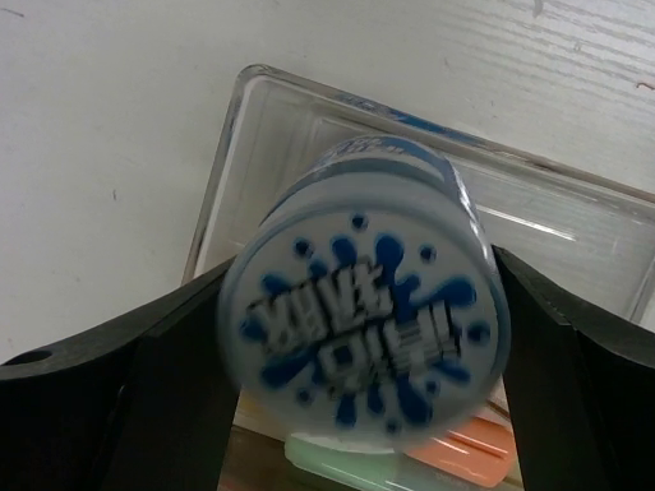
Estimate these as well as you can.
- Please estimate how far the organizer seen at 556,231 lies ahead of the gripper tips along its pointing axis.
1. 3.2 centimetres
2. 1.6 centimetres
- 1.
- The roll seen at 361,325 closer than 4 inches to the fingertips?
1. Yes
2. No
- 1.
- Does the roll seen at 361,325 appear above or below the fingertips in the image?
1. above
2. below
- 2.
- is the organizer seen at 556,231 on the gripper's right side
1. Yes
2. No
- 1.
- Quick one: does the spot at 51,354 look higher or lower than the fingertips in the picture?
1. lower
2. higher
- 1.
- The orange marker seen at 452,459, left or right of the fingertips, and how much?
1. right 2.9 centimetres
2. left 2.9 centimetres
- 1.
